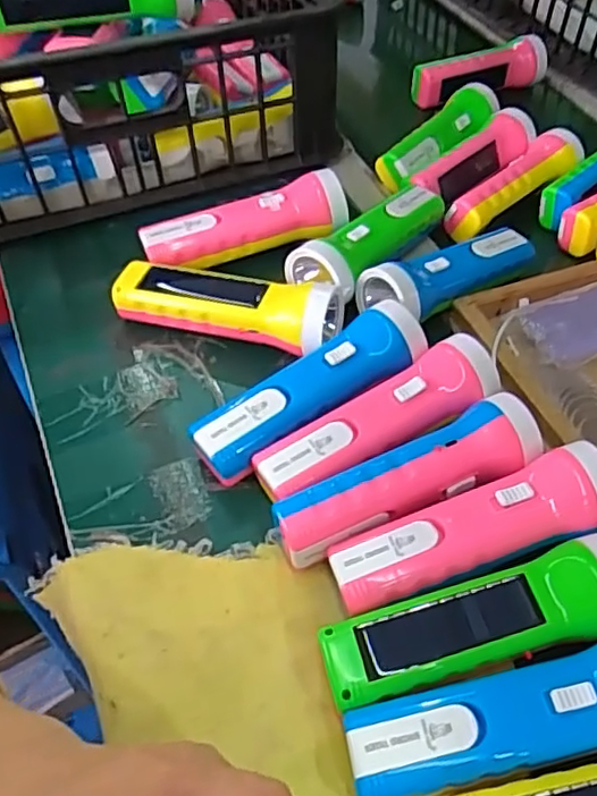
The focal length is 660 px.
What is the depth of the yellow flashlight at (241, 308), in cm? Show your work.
Opposite edges: (111, 292), (344, 323)
Actual size ~ 17.0 cm
Size in pixels = sqrt((344 - 111)**2 + (323 - 292)**2) = 235 px
Depth = focal length * actual size / size in pixels = 660 * 17.0 / 235 = 47.7 cm
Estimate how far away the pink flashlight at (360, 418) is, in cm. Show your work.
Opposite edges: (266, 491), (489, 353)
Actual size ~ 16.6 cm
Size in pixels = sqrt((489 - 266)**2 + (491 - 353)**2) = 262 px
Depth = focal length * actual size / size in pixels = 660 * 16.6 / 262 = 41.8 cm
